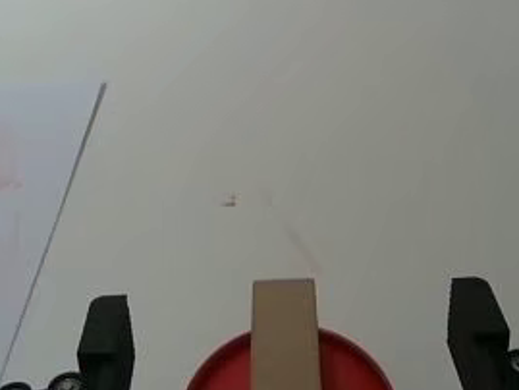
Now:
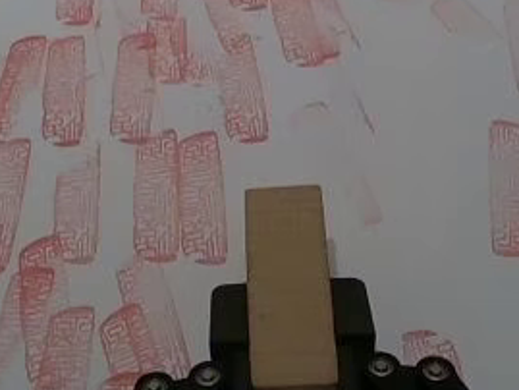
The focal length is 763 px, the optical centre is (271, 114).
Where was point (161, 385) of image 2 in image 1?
on the gripper
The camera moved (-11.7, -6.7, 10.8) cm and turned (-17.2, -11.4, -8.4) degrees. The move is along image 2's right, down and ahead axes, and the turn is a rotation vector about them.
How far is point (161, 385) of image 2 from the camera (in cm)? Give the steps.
Same point in image 1: it moves with the camera, so can't triangulate
Depth ~ 14.6 cm
